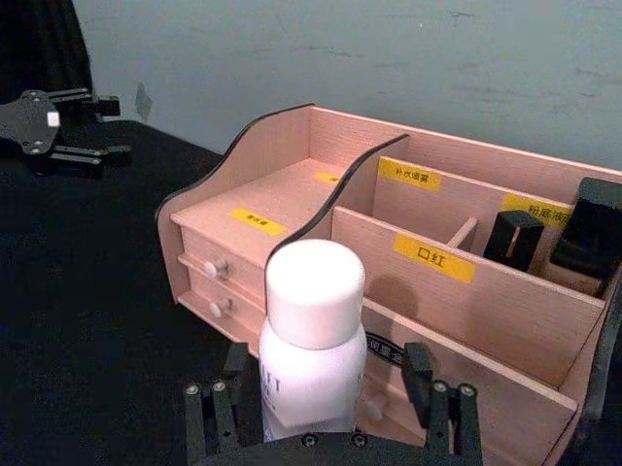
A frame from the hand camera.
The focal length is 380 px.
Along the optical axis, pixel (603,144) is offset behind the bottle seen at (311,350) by 16.7 cm.
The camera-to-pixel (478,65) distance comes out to 34.4 cm.
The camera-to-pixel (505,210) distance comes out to 25.1 cm.
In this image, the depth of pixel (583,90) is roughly 30.1 cm.
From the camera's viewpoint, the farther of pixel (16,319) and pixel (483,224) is pixel (16,319).
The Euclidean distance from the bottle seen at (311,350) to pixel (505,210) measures 18.1 cm.
